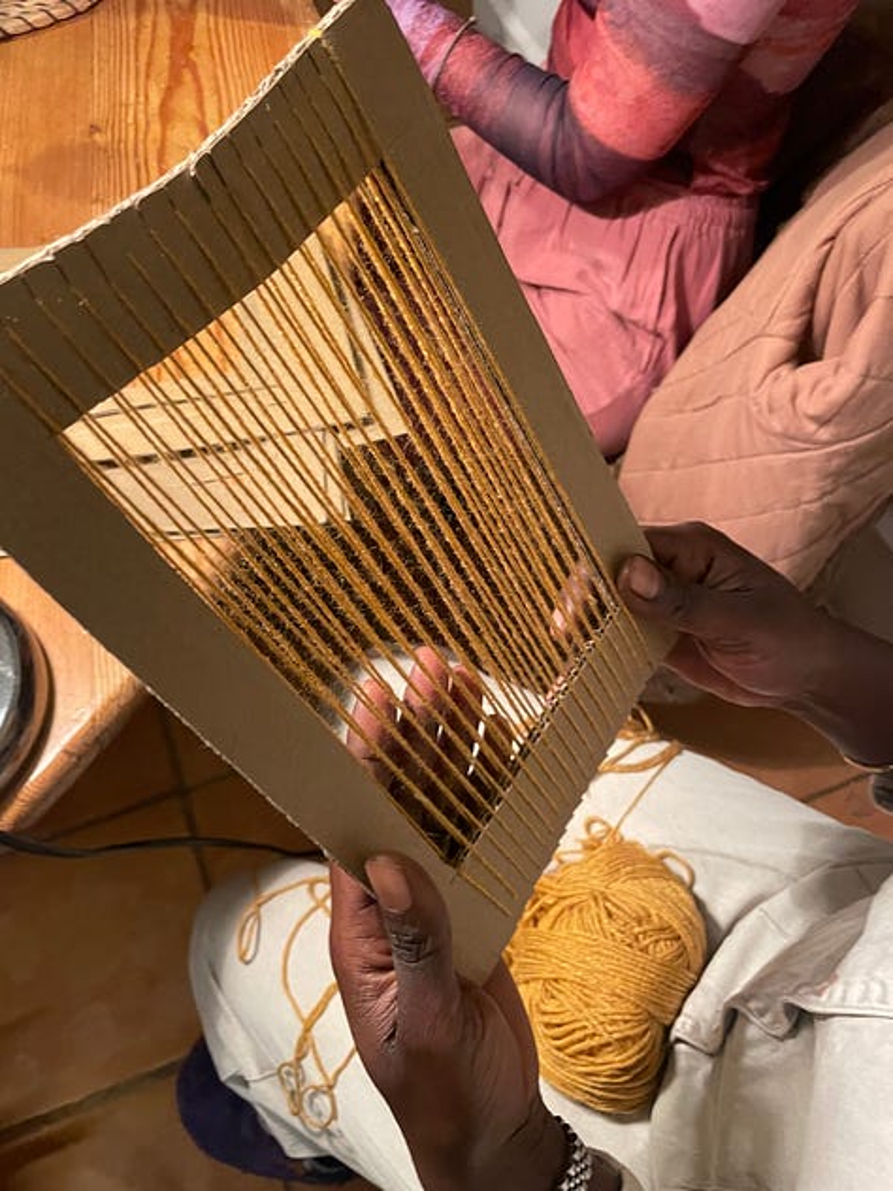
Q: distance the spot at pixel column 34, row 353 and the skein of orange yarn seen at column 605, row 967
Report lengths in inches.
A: 17
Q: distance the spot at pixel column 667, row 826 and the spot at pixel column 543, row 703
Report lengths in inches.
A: 8
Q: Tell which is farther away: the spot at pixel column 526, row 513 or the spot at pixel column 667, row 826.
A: spot at pixel column 667, row 826
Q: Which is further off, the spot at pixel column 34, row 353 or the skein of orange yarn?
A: skein of orange yarn
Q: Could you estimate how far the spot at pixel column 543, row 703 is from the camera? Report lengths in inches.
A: 25
